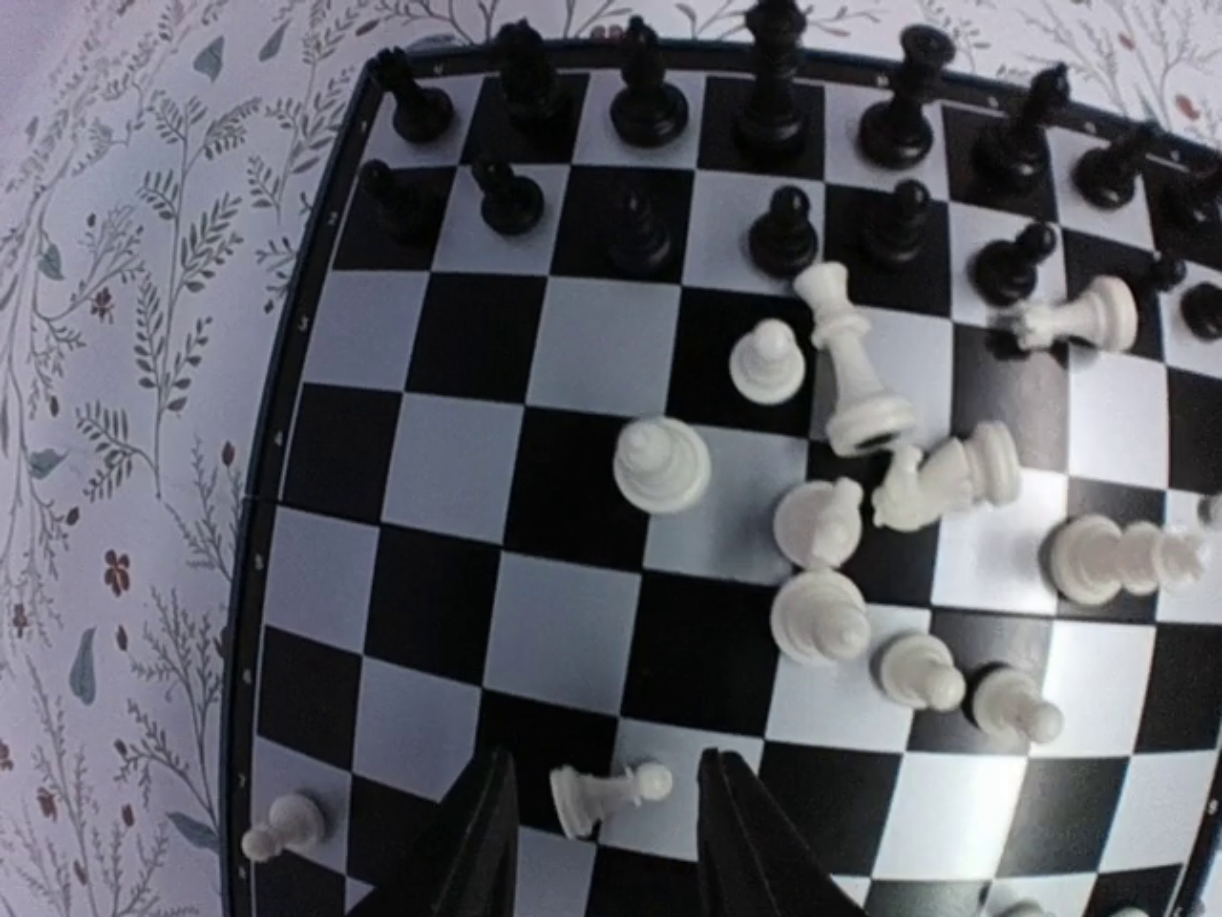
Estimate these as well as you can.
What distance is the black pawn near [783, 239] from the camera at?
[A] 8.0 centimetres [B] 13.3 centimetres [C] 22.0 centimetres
B

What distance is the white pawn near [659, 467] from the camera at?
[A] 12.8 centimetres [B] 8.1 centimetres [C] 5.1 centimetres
A

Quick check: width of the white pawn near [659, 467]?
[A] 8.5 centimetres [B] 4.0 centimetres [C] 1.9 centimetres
C

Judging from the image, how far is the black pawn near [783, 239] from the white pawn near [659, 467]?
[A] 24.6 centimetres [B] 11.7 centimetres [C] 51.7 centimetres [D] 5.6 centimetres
D

